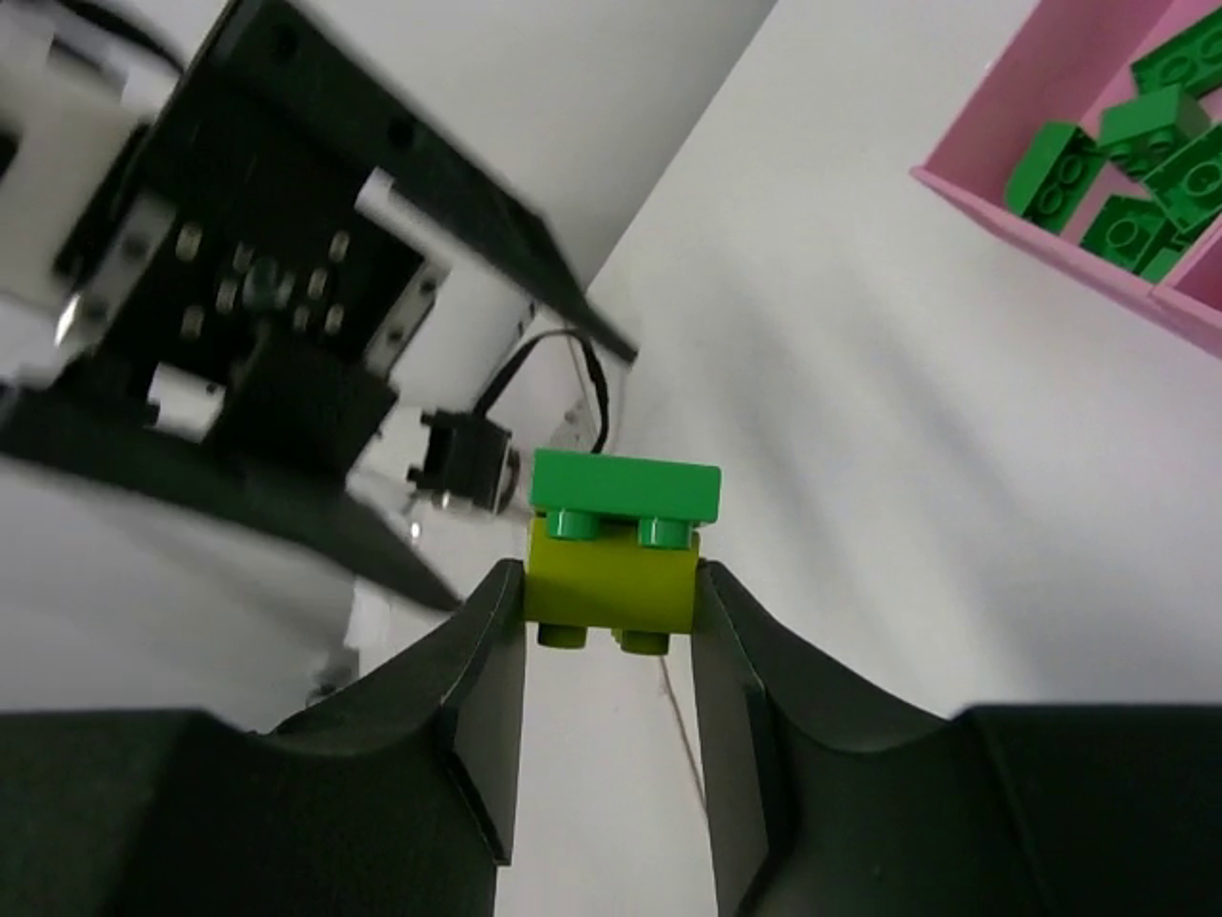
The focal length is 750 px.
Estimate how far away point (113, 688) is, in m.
1.39
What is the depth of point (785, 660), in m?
0.09
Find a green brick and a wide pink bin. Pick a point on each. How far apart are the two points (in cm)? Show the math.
Green brick: at (1062, 161), depth ≈ 36.0 cm
Wide pink bin: at (1062, 67), depth ≈ 36.5 cm
Difference across the image ≈ 4.8 cm
Depth difference = 36.5 - 36.0 = 0.5 cm
Total distance = √(difference across the image² + depth difference²) = √(4.8² + 0.5²) = 4.8 cm
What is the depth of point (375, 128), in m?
0.19
